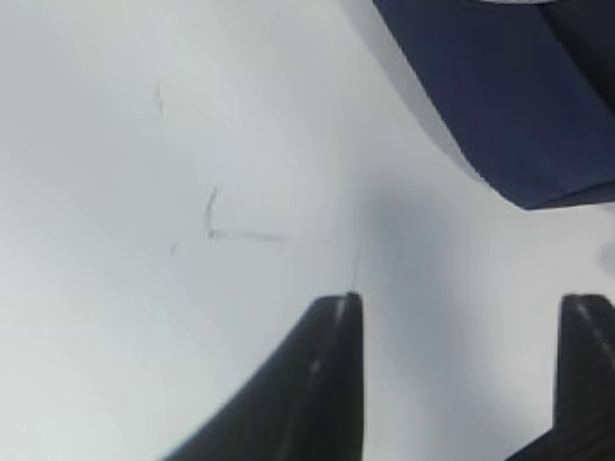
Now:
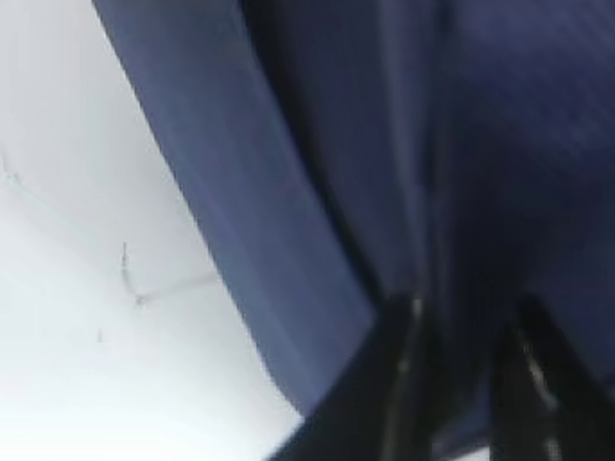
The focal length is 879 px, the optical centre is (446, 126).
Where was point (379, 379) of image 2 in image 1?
on the gripper
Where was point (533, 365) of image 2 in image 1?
on the gripper
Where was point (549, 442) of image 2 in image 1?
on the gripper
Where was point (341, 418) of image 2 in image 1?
on the gripper
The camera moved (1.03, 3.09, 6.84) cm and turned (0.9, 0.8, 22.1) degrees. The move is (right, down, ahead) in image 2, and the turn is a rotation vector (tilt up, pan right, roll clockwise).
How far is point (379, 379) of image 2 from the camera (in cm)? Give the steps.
In image 1: it moves with the camera, so can't triangulate
Depth: about 9.2 cm
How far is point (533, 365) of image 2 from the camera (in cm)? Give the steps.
In image 1: it moves with the camera, so can't triangulate
Depth: about 9.5 cm
